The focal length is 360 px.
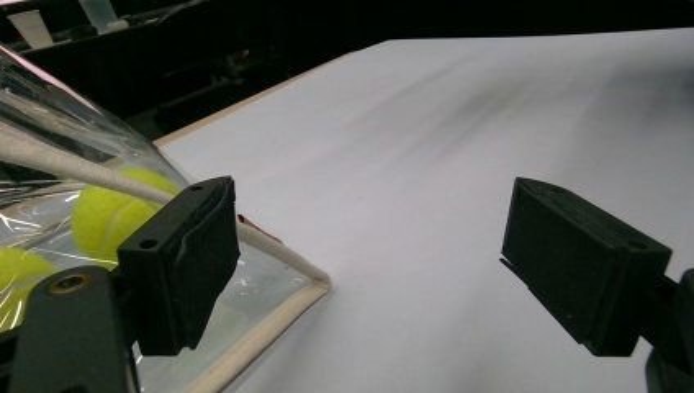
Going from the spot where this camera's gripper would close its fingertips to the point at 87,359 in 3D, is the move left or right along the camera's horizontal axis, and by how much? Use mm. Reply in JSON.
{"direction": "left", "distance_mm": 45}

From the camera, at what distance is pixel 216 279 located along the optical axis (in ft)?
0.281

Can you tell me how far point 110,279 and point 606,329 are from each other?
3.81 inches

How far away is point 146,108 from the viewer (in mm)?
1233

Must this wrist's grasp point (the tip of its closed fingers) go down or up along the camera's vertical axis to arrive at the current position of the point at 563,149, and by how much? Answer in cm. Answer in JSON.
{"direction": "up", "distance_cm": 3.9}

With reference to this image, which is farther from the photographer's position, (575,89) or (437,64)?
(437,64)

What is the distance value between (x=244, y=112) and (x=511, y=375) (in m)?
0.450

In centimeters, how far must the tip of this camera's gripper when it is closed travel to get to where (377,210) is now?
14.2

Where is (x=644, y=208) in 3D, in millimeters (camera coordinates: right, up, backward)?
(177, -7, -210)

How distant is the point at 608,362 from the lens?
142 millimetres

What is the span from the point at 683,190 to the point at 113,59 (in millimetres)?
1287

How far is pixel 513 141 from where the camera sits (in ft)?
0.991

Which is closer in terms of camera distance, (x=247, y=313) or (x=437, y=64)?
(x=247, y=313)

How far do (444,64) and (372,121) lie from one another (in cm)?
21.2

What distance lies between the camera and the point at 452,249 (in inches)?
8.22

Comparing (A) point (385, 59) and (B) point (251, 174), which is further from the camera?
(A) point (385, 59)

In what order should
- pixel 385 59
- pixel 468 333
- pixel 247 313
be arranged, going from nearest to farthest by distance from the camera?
pixel 468 333
pixel 247 313
pixel 385 59

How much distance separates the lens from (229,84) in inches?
57.82

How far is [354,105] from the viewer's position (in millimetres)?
440

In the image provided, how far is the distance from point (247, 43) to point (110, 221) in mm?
1320

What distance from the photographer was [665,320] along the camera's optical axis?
0.212 ft

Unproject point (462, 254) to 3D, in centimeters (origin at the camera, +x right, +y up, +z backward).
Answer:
(6.6, -3.3, -20.4)

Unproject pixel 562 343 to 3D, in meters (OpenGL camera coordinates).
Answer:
(0.092, -0.063, -0.152)

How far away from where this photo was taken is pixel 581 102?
0.344 m

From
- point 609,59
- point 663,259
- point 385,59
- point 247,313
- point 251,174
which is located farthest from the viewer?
point 385,59

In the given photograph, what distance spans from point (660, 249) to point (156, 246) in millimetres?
95

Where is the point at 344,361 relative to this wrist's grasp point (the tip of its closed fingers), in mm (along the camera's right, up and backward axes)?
(-11, -73, -50)
